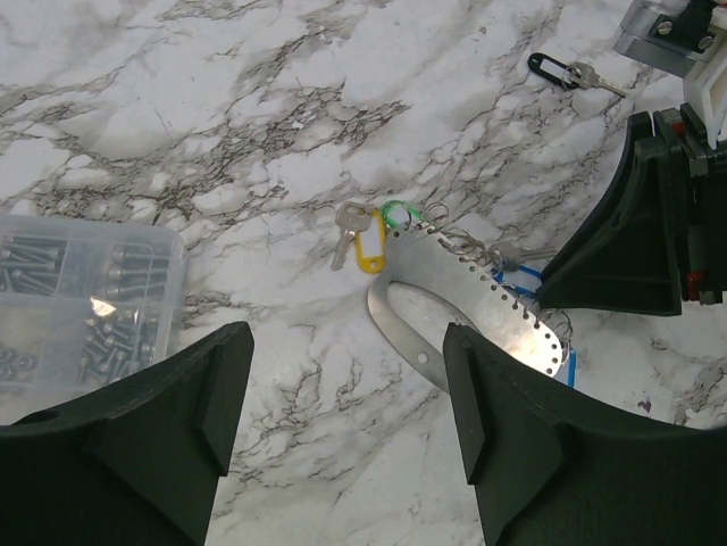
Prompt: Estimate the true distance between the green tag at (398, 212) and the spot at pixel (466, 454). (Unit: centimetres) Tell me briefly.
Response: Around 23.1 centimetres, point to point.

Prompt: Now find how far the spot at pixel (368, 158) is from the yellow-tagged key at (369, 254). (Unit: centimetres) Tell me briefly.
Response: That's roughly 7.8 centimetres.

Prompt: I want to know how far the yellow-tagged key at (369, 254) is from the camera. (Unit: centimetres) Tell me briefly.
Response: The depth is 32.5 centimetres.

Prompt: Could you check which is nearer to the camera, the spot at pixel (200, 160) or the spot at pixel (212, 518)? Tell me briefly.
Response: The spot at pixel (212, 518), I think.

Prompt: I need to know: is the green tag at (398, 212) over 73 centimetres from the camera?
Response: Nope.

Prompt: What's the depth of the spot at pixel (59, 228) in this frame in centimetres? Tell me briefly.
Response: Close to 27.3 centimetres.

